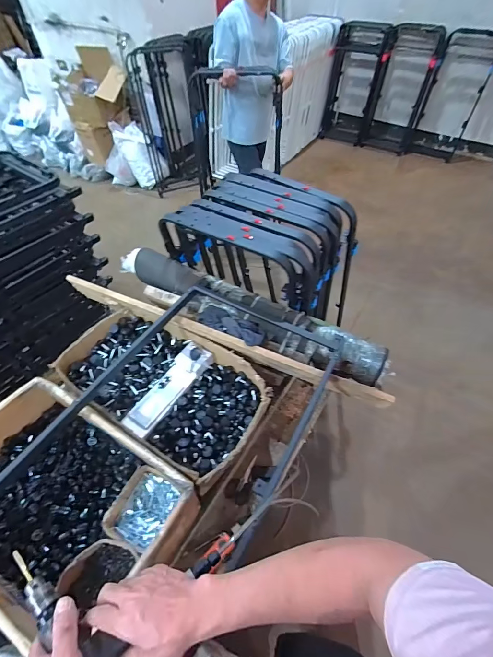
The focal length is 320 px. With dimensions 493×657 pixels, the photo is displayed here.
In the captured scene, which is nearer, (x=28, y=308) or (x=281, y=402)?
(x=281, y=402)

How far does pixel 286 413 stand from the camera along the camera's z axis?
1.006 meters

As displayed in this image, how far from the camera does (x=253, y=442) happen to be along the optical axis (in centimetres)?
93.1

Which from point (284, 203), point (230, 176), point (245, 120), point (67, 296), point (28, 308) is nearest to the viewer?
point (284, 203)

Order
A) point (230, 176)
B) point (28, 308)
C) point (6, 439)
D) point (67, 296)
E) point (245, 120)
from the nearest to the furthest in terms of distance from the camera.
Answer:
point (6, 439) → point (230, 176) → point (28, 308) → point (67, 296) → point (245, 120)

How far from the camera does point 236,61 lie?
179.2cm

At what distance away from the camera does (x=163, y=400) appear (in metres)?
0.907

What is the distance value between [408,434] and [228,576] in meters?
1.490

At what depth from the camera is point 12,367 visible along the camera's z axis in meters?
1.591

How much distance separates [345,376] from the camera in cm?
90.5

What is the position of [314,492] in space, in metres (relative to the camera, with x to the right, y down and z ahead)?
(0.300, 0.727, 1.416)

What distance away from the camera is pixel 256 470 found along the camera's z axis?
0.901 metres

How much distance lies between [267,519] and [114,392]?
88.3cm

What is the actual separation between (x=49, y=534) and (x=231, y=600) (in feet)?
1.732

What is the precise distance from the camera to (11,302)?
1396 mm

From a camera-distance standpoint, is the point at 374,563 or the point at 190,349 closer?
the point at 374,563

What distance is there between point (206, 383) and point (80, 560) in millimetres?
496

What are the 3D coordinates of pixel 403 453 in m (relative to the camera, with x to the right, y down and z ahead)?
(0.800, 0.638, 1.634)

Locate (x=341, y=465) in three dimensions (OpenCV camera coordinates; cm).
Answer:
(45.1, 64.9, 151.7)

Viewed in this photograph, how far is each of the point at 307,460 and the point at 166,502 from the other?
871 mm

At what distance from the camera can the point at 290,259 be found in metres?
0.921

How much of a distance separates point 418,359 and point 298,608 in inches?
63.63

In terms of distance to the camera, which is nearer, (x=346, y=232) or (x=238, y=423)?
(x=238, y=423)
